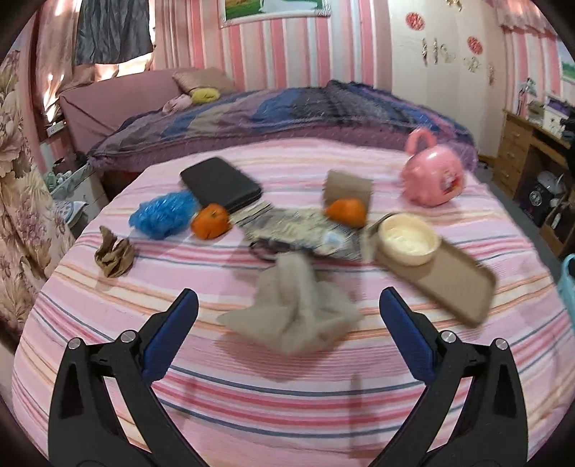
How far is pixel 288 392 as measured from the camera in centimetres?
11.1

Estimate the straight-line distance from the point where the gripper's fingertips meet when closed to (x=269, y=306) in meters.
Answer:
0.029

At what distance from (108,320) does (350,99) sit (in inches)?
45.75

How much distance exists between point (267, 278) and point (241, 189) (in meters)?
0.152

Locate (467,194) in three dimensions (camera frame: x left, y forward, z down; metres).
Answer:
(-0.286, 0.264, -0.055)

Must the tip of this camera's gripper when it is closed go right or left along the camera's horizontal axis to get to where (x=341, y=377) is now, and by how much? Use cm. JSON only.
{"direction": "right", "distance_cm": 3.5}

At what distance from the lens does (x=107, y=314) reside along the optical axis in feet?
0.491

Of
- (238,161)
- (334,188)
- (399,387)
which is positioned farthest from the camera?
(238,161)

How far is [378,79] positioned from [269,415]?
9.528 ft

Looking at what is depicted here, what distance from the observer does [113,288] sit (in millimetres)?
176

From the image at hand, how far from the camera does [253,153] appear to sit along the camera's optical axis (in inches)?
14.84

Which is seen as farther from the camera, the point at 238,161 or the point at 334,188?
the point at 238,161

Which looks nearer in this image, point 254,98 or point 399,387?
point 399,387

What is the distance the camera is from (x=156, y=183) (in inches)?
13.84

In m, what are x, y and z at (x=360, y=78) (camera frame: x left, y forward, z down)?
(-0.869, 2.091, -1.783)

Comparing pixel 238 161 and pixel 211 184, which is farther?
pixel 238 161

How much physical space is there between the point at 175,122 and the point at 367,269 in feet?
3.720

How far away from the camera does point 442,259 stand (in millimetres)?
180

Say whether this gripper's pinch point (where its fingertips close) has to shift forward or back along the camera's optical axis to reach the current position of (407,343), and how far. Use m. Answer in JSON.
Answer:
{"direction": "back", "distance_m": 0.058}

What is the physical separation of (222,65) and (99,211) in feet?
7.493

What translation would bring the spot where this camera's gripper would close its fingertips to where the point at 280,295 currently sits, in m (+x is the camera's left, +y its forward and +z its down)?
(0.005, 0.020, 0.012)

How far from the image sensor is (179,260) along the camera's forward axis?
20.8 centimetres

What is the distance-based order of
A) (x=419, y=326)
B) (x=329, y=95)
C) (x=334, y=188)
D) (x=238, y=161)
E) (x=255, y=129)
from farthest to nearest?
1. (x=329, y=95)
2. (x=255, y=129)
3. (x=238, y=161)
4. (x=334, y=188)
5. (x=419, y=326)

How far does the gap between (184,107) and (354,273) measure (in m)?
1.781

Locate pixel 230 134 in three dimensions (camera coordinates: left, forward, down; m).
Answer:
(0.222, 0.790, -0.363)

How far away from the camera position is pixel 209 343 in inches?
5.50

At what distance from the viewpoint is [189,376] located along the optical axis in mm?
118
